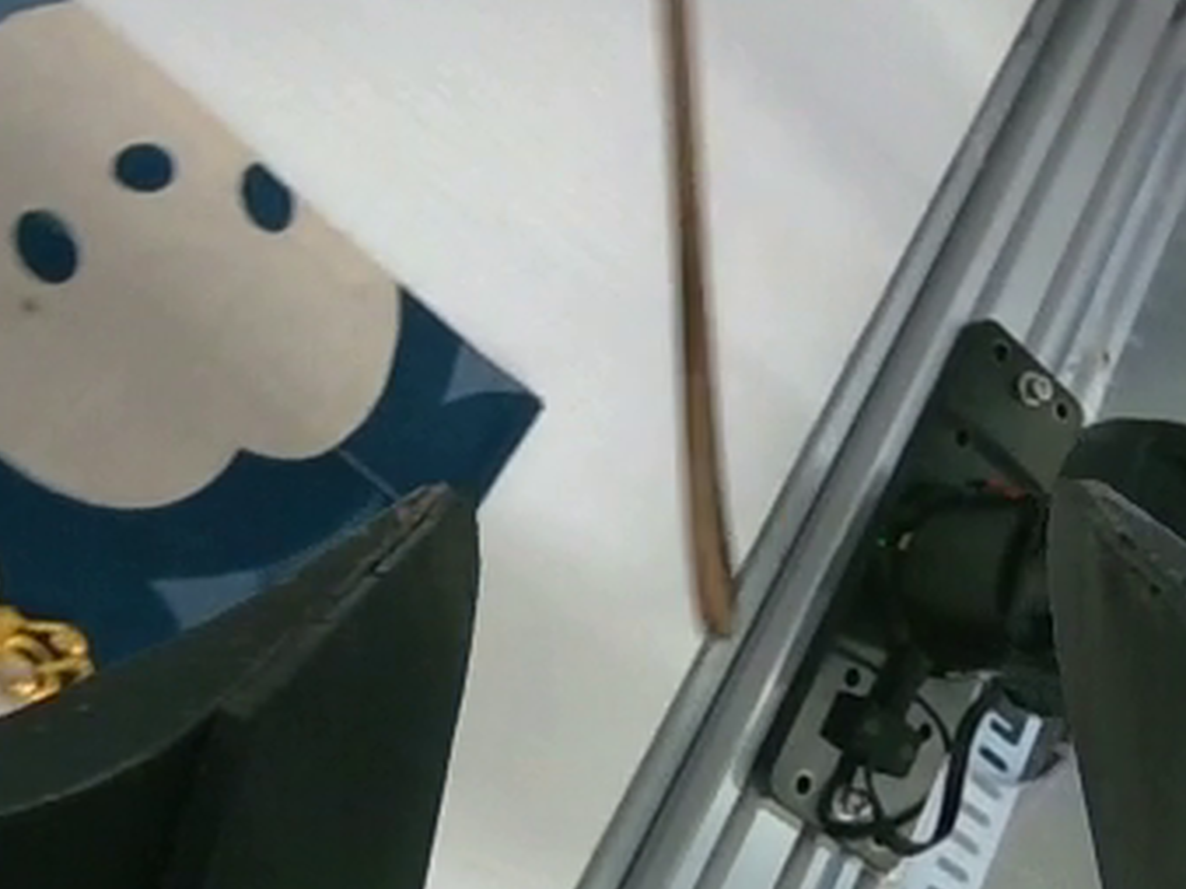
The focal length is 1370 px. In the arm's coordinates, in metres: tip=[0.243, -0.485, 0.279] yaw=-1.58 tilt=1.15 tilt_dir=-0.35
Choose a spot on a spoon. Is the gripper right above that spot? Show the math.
Spoon: at (36, 656)
Going straight down, the gripper lands at: (186, 548)
Offset right in the image: about -0.033 m
Offset up in the image: about -0.026 m
Image right, in the arm's axes = (cos(yaw), sin(yaw)) = (cos(-1.58), sin(-1.58)) = (-0.009, -1.000)
Image up, in the arm's axes = (-sin(yaw), cos(yaw)) = (1.000, -0.009)
Move = offset right * image right + offset up * image up = -0.033 * (-0.009, -1.000) + (-0.026) * (1.000, -0.009) = (-0.026, 0.033) m
New position = tip + move = (0.243, -0.485) + (-0.026, 0.033) = (0.217, -0.452) m
Distance to move = sqrt((-0.026)^2 + 0.033^2) = 0.042 m
Lined up (within 0.02 m)? 0.042 >= 0.02, so no
